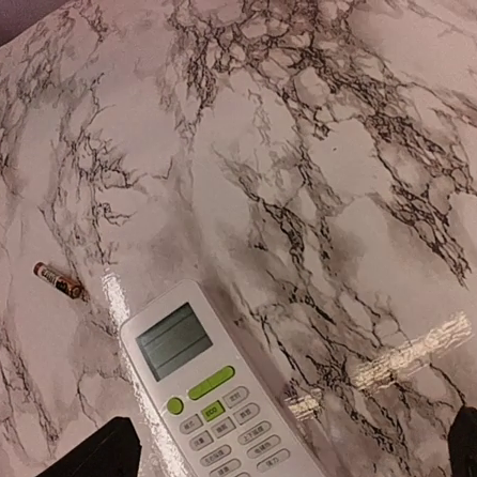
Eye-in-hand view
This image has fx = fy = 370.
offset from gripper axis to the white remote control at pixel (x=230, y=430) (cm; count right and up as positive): (-3.0, -6.0)
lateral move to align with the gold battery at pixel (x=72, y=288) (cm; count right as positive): -13.8
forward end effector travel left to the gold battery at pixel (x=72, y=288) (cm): 11.3
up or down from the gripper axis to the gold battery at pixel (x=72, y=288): down
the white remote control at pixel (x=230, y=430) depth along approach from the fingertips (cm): 4.6
